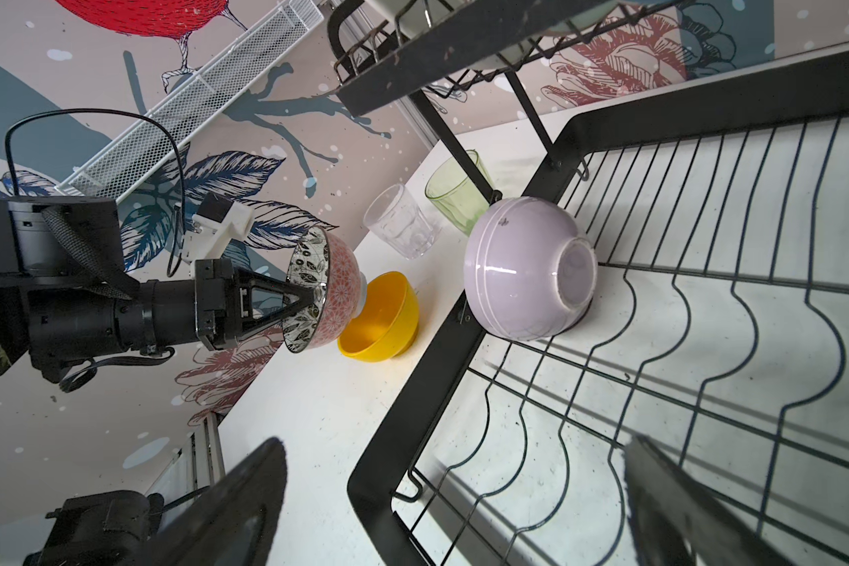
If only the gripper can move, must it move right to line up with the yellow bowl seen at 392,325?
no
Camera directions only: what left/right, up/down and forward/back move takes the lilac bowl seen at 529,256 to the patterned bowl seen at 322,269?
192 millimeters left, 12 millimeters down and 120 millimeters forward
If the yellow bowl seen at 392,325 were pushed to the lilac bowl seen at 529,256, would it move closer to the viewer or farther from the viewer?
closer
